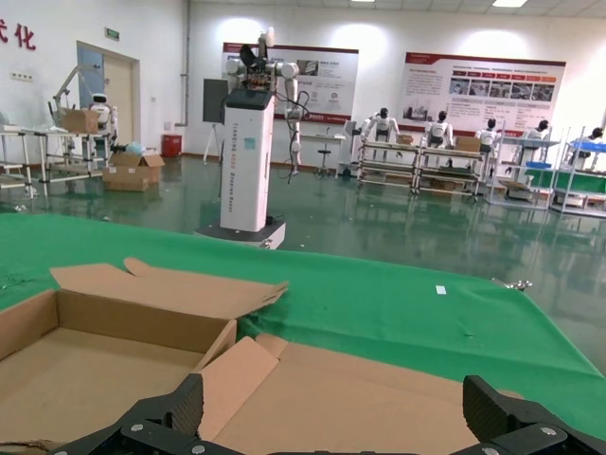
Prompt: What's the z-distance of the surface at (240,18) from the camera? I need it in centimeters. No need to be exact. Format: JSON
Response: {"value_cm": 652}

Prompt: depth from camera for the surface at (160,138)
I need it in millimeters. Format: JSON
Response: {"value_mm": 6803}

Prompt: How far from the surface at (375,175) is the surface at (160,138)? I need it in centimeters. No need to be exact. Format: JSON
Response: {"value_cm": 396}

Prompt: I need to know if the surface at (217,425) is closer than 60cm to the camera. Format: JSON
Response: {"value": true}

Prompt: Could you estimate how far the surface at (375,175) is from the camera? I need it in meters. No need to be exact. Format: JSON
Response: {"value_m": 6.31}

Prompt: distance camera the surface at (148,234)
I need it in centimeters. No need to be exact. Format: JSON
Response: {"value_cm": 87}

